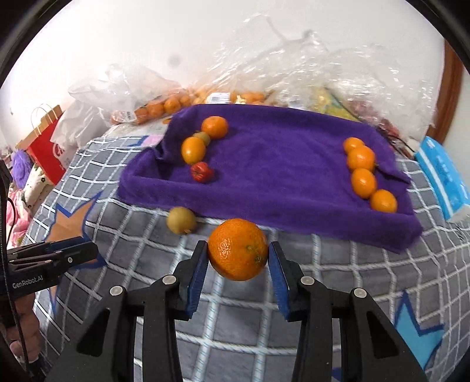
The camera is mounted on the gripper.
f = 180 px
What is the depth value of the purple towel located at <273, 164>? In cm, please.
Approximately 22.6 cm.
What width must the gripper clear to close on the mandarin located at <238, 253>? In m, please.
Close to 0.037 m.
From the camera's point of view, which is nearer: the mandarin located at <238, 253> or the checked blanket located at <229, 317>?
I'd say the mandarin.
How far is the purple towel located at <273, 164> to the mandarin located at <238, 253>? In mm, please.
~153 mm
